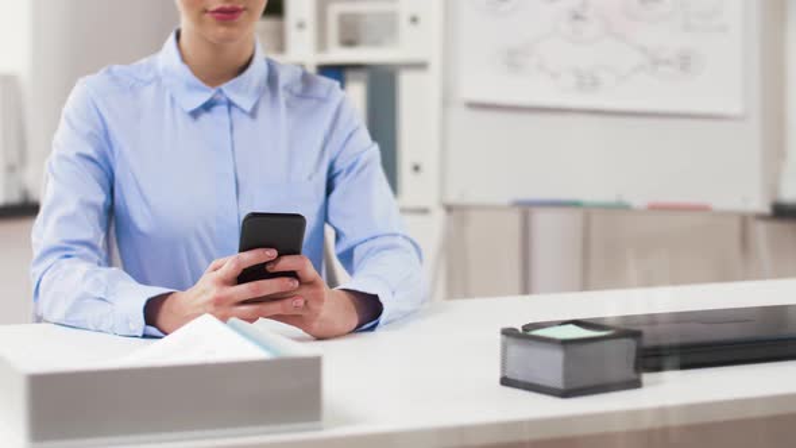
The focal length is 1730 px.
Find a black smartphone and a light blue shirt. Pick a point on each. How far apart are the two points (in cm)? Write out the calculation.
Black smartphone: pixel (270, 238), depth ≈ 204.3 cm
Light blue shirt: pixel (207, 186), depth ≈ 256.3 cm
Offset in the image plane ≈ 15.0 cm
Depth offset = 256.3 − 204.3 = 52.0 cm
Distance = √(offset in the image plane² + depth offset²) = √(15.0² + 52.0²) = 54.1 cm
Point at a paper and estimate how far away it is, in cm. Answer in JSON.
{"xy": [197, 347], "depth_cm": 182.5}
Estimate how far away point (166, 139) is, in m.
2.565
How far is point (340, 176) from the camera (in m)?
2.643
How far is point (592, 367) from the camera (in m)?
1.830
